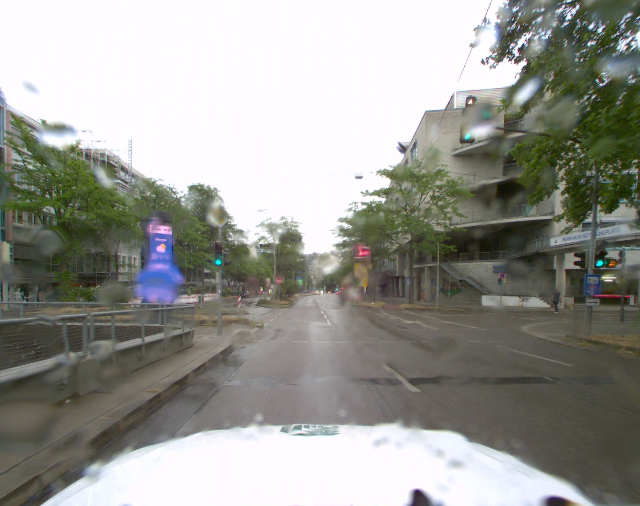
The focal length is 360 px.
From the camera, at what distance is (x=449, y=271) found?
42.1 metres

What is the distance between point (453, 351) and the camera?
9393mm

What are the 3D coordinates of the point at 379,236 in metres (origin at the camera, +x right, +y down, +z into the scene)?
(6.14, -1.59, 37.60)

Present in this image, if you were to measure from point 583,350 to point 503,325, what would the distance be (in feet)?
25.9

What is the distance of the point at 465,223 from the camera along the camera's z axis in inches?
1600

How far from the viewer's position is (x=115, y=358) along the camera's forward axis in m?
5.54

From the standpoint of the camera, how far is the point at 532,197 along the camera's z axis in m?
14.6

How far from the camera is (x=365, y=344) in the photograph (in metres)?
10.6

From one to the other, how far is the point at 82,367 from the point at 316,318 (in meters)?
17.3

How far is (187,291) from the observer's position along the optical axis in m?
52.8

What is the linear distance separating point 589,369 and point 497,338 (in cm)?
523

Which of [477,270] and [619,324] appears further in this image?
[477,270]

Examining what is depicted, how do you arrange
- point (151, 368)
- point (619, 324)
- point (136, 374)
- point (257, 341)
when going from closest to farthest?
point (136, 374) < point (151, 368) < point (257, 341) < point (619, 324)

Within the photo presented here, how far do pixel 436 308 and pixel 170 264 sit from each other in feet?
76.7

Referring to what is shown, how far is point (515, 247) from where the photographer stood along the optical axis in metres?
37.1

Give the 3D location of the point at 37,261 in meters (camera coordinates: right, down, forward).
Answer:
(-25.37, 0.77, 30.96)

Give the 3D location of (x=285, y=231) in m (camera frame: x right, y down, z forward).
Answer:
(-4.81, -2.74, 48.99)

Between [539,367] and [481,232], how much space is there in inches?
1578

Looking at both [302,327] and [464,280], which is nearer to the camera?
[302,327]

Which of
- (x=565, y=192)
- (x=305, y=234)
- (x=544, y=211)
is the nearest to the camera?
(x=565, y=192)

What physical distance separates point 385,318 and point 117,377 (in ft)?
59.9

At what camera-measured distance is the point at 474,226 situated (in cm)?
4110

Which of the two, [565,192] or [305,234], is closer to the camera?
[565,192]
